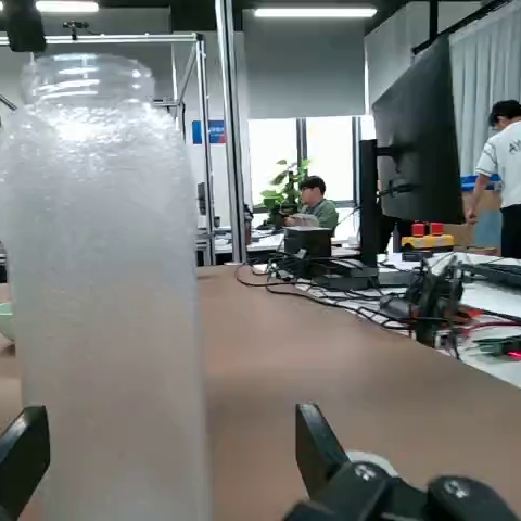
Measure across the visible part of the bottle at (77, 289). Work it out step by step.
Real size ≈ 7.2 cm
Edges: (12, 293), (195, 284)
Size in the image = √((195 − 12)² + (293 − 284)²) = 183 px
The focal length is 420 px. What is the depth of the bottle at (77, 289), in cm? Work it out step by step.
Distance = focal length × real size ÷ size in the image = 420 × 7.2 ÷ 183 = 16.5 cm
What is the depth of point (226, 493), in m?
0.270
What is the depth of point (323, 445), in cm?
11.1
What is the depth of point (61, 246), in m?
0.151
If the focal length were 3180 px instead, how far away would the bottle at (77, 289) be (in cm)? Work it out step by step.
Distance = focal length × real size ÷ size in the image = 3180 × 7.2 ÷ 183 = 125.1 cm
